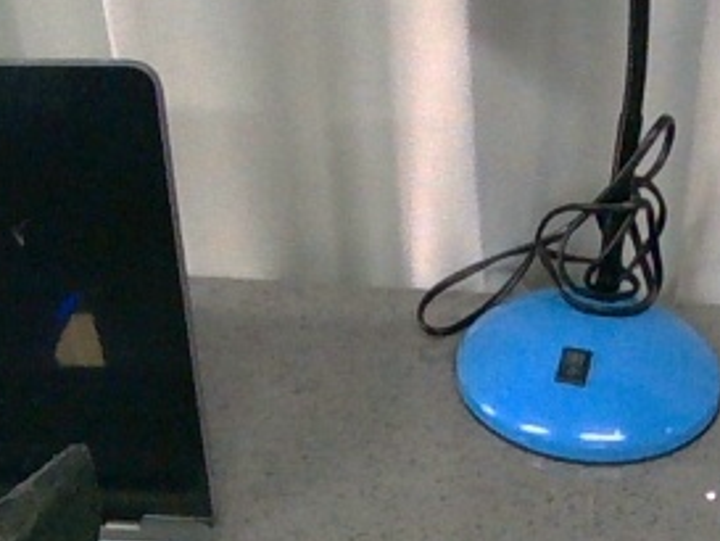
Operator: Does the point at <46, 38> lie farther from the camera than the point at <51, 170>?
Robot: Yes.
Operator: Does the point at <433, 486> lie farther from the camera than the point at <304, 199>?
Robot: No.
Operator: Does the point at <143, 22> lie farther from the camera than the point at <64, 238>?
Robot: Yes.
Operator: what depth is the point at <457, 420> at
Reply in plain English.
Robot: About 53.4 centimeters from the camera.
